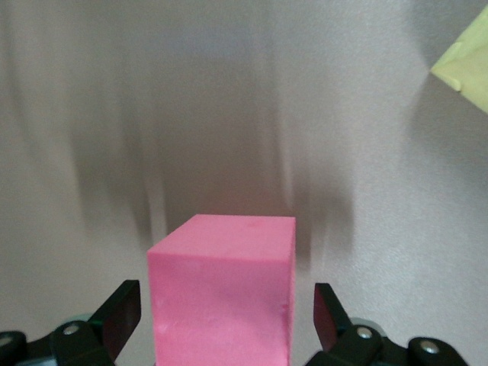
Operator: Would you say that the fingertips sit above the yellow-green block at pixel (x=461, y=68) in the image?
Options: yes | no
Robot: no
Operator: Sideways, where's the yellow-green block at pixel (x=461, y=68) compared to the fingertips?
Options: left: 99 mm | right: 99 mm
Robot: right: 99 mm
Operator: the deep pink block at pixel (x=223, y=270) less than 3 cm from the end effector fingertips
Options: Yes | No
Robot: No
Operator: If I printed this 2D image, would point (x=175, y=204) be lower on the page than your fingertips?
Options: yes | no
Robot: no
